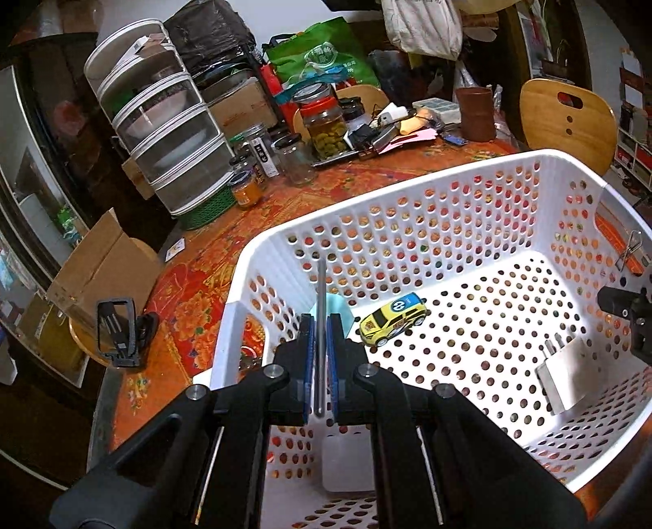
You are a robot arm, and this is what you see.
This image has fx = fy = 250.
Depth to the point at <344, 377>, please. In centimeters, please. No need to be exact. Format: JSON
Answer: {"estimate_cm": 7}
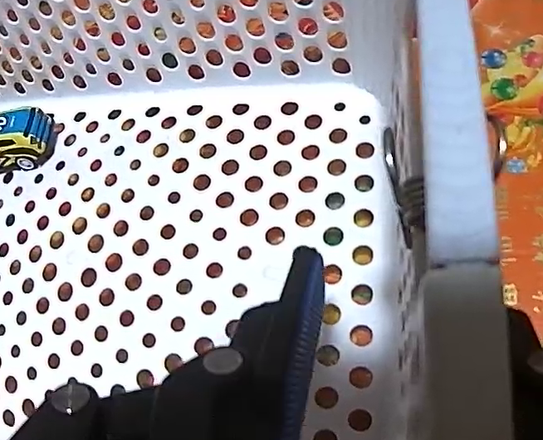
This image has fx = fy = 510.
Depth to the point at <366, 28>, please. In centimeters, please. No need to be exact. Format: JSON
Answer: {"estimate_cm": 19}
